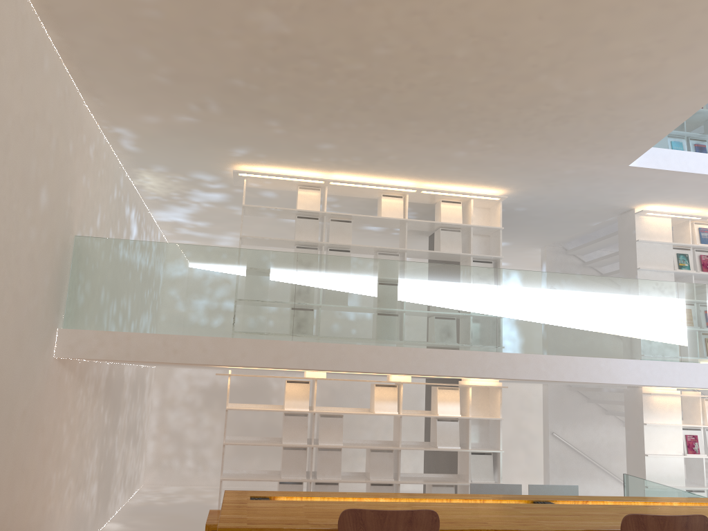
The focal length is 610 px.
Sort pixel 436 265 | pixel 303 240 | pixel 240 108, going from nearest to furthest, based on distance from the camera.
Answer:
pixel 240 108
pixel 436 265
pixel 303 240

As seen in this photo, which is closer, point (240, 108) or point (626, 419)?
point (240, 108)

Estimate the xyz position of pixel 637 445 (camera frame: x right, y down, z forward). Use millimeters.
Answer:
(3147, 2002, 6816)

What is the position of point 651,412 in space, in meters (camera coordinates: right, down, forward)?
(3.29, 1.62, 6.77)

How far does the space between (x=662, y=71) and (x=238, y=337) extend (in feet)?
12.4

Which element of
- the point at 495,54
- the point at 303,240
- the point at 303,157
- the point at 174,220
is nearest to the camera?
the point at 495,54

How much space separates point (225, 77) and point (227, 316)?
191cm

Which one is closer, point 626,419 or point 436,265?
point 436,265

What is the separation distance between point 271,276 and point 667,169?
155 inches

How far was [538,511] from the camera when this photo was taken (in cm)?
285

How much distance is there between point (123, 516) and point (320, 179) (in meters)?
4.79

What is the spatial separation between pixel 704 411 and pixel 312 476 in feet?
14.6

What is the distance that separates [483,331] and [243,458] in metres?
5.89

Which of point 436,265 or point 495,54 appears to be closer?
point 495,54

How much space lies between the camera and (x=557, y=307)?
562cm

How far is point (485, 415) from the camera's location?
6.75m

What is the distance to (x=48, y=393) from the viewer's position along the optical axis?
4648 millimetres

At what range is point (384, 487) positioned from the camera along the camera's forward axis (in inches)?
245

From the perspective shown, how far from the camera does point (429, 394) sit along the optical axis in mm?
8441

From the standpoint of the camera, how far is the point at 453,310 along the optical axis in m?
5.44

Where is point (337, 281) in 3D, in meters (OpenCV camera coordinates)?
(-0.15, 0.14, 5.31)

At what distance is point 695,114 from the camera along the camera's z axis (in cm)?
624

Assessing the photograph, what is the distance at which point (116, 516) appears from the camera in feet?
24.5
